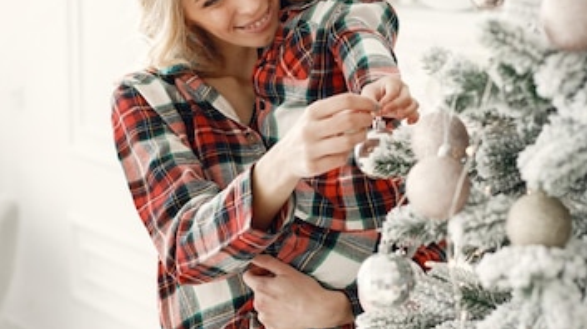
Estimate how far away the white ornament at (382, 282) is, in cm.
99.0
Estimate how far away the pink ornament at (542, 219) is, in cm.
86.6
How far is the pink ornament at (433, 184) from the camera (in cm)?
92.7
